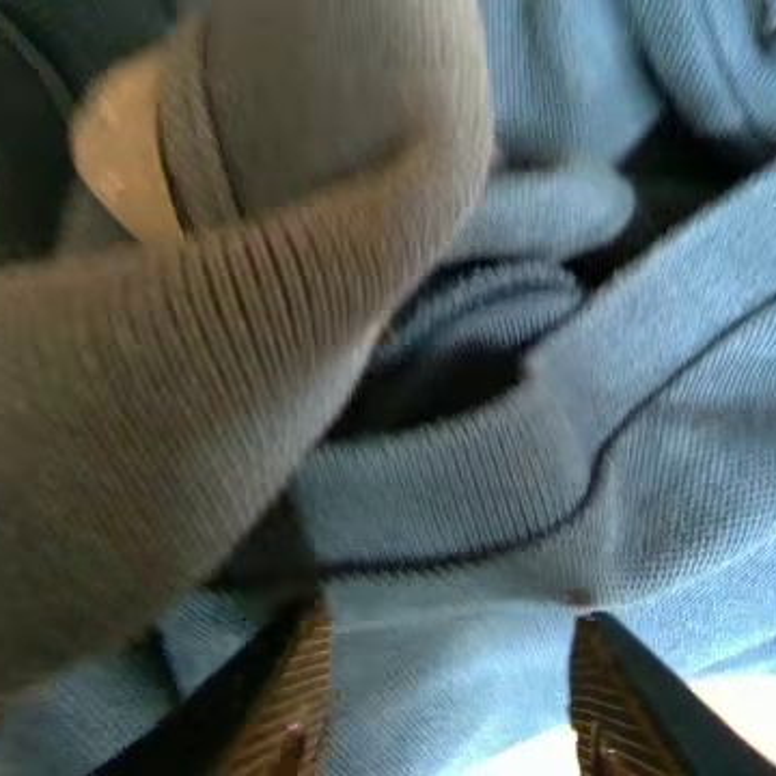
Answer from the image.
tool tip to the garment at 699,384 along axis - 3 cm.
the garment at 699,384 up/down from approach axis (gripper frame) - Up 2 cm.
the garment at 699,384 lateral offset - Right 4 cm.
